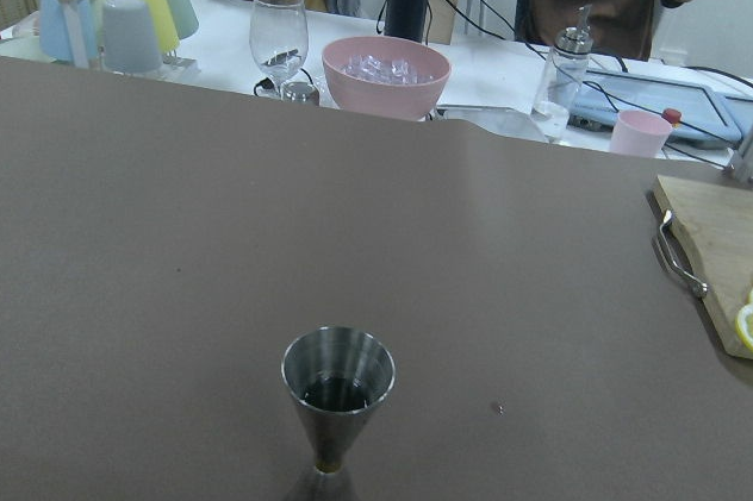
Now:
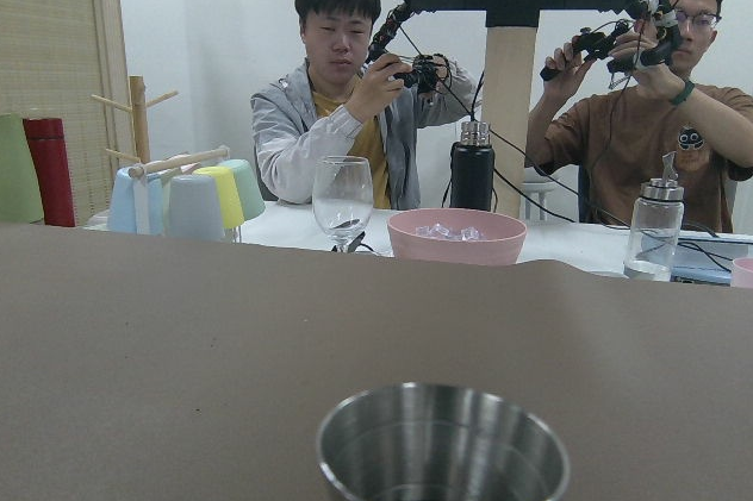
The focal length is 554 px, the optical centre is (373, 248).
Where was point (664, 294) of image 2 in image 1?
[543, 158]
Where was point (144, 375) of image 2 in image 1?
[128, 238]
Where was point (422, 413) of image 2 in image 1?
[333, 340]
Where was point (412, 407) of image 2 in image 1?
[326, 337]
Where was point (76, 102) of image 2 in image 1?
out of view
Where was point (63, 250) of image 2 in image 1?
[10, 90]
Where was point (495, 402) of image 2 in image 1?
[368, 338]
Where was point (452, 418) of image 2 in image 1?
[348, 342]
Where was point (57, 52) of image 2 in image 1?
out of view
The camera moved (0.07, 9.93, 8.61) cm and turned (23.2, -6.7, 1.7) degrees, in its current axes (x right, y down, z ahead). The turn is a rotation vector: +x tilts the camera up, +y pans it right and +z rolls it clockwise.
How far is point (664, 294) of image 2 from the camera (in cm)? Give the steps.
Same point in image 1: (543, 158)
Lens distortion: small
Without the rotation = (543, 158) rotated by (-23.2, 6.7, -1.7) degrees = (621, 381)
Shift in y = 381 − 294 = 87 px
Pixels from centre = 381 − 248 = 133 px
Depth = (focal length × move down − pixels from centre × move ahead) / shift = (554 × 9.93 − 133 × 8.61) / 87 = (5501.22 − 1145.13) / 87 = 4356.09 / 87 = 50.1 cm
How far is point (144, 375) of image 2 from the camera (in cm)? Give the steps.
Same point in image 1: (128, 238)
Lens distortion: small
Without the rotation = (128, 238) rotated by (-23.2, 6.7, -1.7) degrees = (190, 476)
Shift in y = 476 − 375 = 101 px
Pixels from centre = 476 − 248 = 228 px
Depth = (focal length × move down − pixels from centre × move ahead) / shift = (554 × 9.93 − 228 × 8.61) / 101 = (5501.22 − 1963.08) / 101 = 3538.14 / 101 = 35.0 cm
